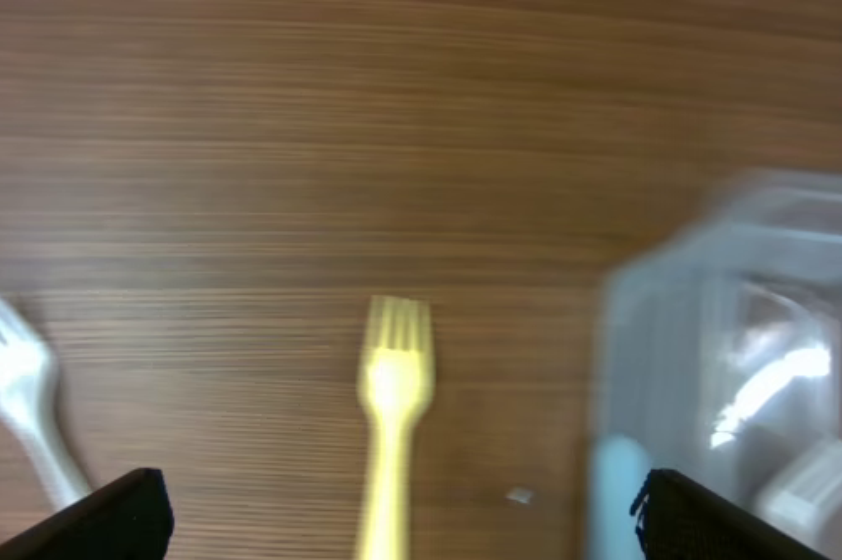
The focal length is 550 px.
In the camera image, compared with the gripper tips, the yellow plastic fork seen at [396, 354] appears higher.
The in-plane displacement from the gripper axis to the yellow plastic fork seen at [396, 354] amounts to 0.5 centimeters left and 5.5 centimeters down.
